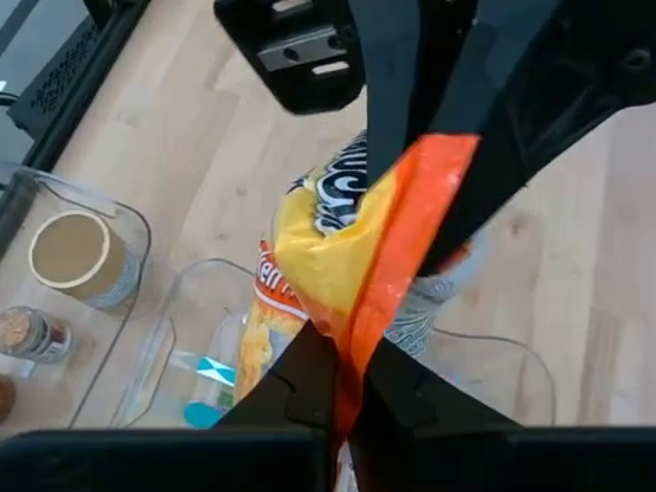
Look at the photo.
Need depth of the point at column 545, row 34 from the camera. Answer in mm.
91 millimeters.

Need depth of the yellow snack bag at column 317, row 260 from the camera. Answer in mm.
90 millimeters.

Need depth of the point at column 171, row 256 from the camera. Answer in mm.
416 millimeters.

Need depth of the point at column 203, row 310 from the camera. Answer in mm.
399 millimeters.

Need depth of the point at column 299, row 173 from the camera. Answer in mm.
452 millimeters.

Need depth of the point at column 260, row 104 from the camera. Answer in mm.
480 millimeters.

